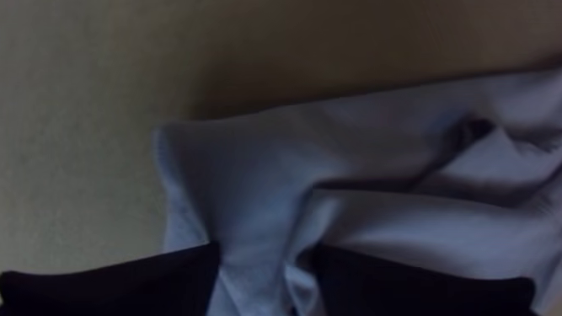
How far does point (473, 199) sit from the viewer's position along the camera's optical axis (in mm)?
126

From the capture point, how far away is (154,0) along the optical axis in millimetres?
140

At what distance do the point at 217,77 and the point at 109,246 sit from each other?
10.3 cm

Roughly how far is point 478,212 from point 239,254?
0.116m

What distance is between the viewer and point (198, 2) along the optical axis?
0.465ft

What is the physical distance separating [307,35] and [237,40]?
0.037 m

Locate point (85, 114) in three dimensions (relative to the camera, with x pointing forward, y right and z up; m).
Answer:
(0.132, -0.106, 0.026)

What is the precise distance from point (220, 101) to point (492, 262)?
0.169 metres

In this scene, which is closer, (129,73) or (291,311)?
(291,311)

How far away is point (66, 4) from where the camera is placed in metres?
0.135

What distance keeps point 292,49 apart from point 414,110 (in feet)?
0.223

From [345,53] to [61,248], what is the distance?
19.1cm

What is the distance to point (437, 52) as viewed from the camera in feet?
0.505

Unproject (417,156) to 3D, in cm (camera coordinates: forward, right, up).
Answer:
(12.6, 6.4, 0.1)

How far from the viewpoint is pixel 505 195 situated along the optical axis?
0.416ft

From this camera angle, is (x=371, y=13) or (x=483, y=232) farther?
(x=371, y=13)

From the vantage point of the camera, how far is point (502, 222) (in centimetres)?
12.0

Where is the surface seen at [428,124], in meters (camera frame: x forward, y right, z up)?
(0.129, 0.072, 0.017)

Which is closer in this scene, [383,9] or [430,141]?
[430,141]

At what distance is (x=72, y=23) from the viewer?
13.5 cm

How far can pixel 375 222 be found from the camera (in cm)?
11.3
